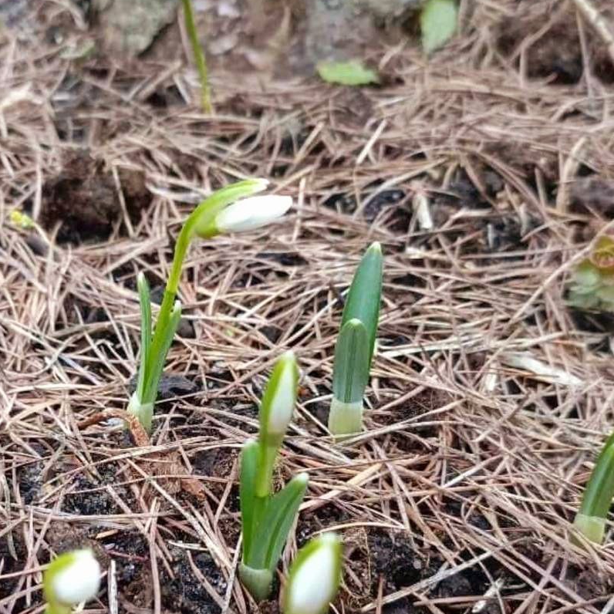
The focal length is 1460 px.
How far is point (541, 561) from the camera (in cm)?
43.7
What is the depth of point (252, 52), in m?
0.660
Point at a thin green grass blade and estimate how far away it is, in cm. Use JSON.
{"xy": [195, 46], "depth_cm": 61.5}
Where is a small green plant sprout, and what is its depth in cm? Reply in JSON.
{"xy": [198, 225], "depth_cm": 43.3}
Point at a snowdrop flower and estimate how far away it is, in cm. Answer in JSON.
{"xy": [251, 213], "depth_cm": 42.6}
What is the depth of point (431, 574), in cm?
43.3
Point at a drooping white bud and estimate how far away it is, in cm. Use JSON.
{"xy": [315, 579], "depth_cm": 36.4}
